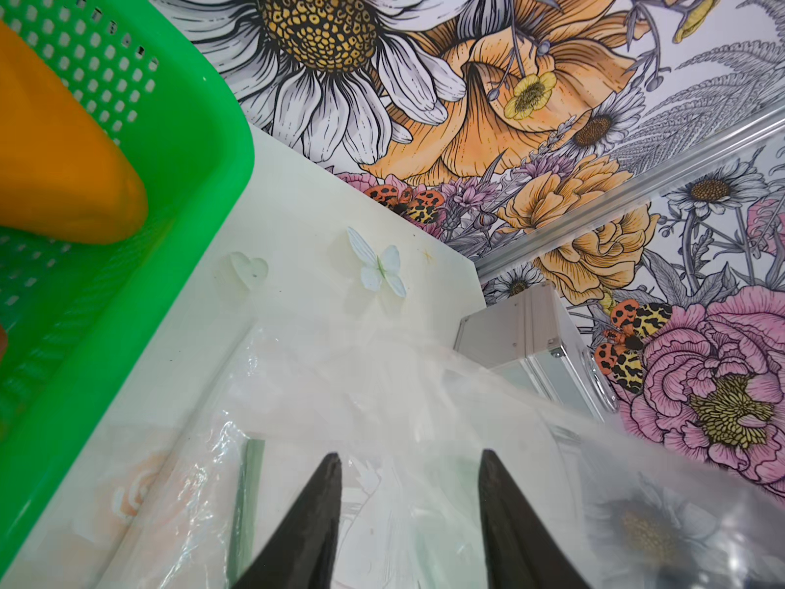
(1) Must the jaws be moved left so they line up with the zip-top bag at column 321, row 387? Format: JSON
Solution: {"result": true}
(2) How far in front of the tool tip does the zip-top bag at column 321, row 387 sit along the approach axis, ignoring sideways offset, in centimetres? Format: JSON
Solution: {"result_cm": 16.8}
